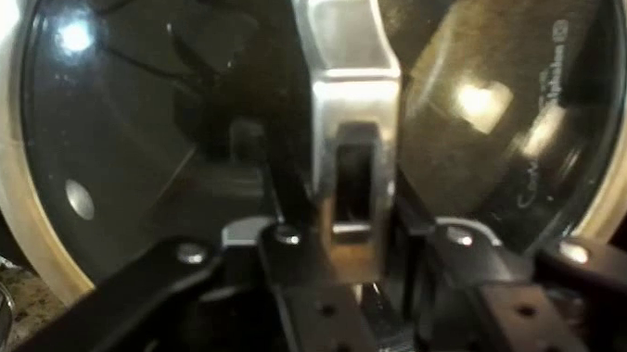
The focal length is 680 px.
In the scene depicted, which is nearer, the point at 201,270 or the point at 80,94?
the point at 201,270

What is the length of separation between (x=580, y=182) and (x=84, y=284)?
145 millimetres

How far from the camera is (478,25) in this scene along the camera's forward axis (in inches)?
7.53

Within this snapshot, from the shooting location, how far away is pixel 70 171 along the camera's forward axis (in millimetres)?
190

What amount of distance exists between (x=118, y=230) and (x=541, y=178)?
0.124m

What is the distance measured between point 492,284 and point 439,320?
0.91 inches

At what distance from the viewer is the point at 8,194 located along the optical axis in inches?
7.19

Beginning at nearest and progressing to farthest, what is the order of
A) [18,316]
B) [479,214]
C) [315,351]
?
[315,351] < [479,214] < [18,316]

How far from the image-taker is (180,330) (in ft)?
0.374

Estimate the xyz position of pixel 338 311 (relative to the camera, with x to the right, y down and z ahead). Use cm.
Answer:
(0.3, 2.0, 10.1)

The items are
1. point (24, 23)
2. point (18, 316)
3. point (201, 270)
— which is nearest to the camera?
point (201, 270)

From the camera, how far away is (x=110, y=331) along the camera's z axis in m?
0.098

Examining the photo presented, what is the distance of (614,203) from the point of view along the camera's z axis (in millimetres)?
203

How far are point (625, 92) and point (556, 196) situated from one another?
3.4 cm

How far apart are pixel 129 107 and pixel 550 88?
4.63 inches

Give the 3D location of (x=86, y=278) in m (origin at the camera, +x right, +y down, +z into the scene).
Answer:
(-0.067, 0.030, 0.195)

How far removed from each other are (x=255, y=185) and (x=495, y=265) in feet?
0.285

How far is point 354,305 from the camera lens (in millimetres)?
103

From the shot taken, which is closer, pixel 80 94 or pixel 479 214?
pixel 80 94

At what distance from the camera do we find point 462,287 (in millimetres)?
118

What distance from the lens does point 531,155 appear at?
0.206 m

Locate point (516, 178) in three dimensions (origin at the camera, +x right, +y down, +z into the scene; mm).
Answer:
(58, 0, 207)
